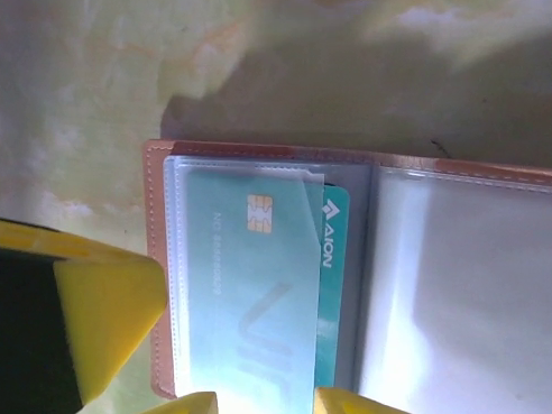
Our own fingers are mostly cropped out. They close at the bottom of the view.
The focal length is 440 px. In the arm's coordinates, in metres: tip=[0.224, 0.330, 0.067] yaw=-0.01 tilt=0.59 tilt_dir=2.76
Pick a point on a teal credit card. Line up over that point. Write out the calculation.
Teal credit card: pixel (255, 295)
Spot straight below the gripper: (337, 339)
Error right in the picture ≈ -0.027 m
Error up in the picture ≈ 0.009 m
Picture right, in the arm's axes = (cos(yaw), sin(yaw)) = (cos(-0.01), sin(-0.01)) = (1.000, -0.010)
Picture up, in the arm's axes = (-sin(yaw), cos(yaw)) = (0.010, 1.000)
Move = error right · picture right + error up · picture up = -0.027 · (1.000, -0.010) + 0.009 · (0.010, 1.000) = (-0.027, 0.009) m
Goal = tip + move = (0.224, 0.330) + (-0.027, 0.009) = (0.197, 0.339) m
Distance to move = √((-0.027)² + 0.009²) = 0.028 m
Lined up already (within 0.02 m)? 0.028 ≥ 0.02, so no
